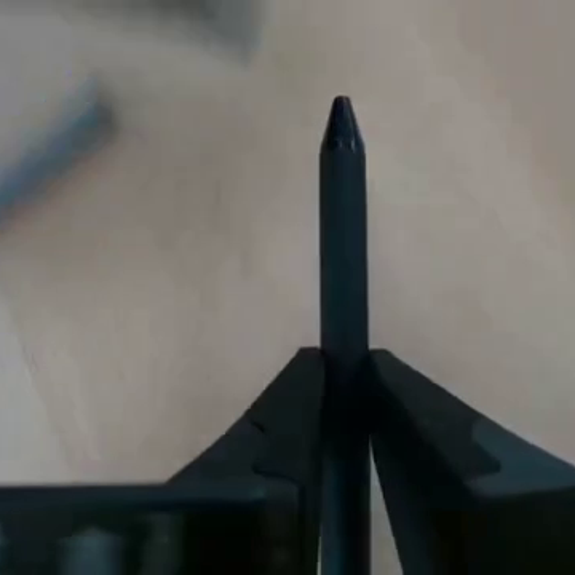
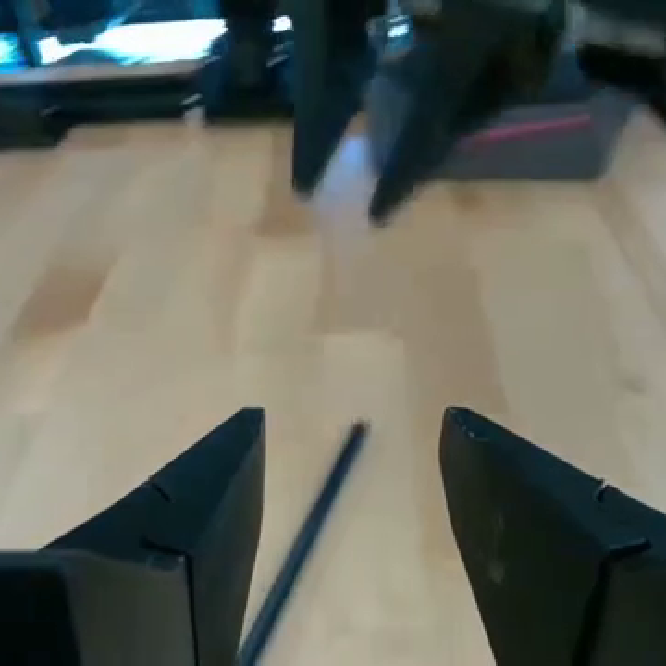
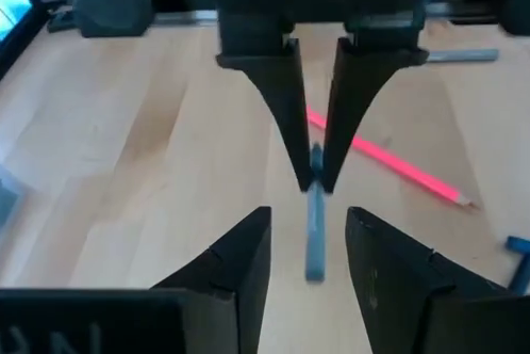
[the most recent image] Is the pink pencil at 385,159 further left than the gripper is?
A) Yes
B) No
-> B)
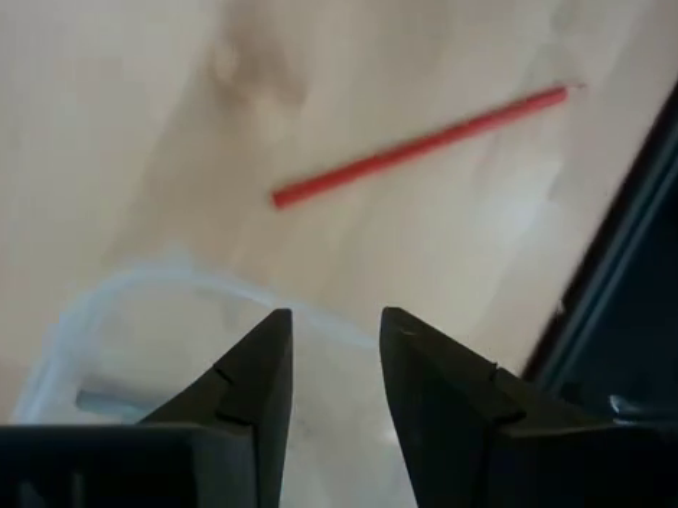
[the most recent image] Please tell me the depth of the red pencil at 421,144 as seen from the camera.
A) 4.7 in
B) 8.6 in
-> B)
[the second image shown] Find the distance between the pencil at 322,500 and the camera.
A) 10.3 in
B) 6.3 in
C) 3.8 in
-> A)
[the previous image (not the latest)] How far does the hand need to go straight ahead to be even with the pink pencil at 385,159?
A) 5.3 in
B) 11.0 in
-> A)
